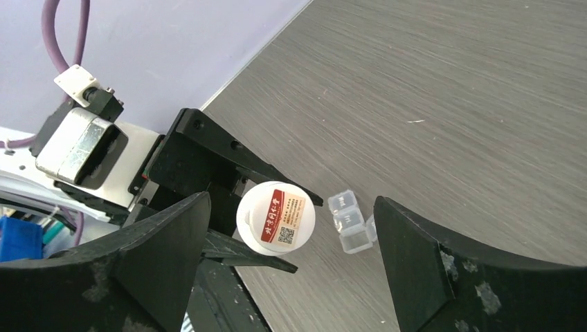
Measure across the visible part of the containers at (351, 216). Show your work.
Physical span ~ 8.6 cm
Endpoints: (343, 192), (363, 249)
Span in the image = sqrt((363 - 343)**2 + (249 - 192)**2) = 60 px
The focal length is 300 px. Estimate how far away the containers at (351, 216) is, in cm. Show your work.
Depth = focal length * physical span / span in the image = 300 * 8.6 / 60 = 43.0 cm
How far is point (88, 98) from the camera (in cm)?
18.3
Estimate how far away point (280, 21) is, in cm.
74.9
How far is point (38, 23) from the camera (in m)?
0.534
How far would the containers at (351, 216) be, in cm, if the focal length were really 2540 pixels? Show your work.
Depth = focal length * physical span / span in the image = 2540 * 8.6 / 60 = 364.1 cm
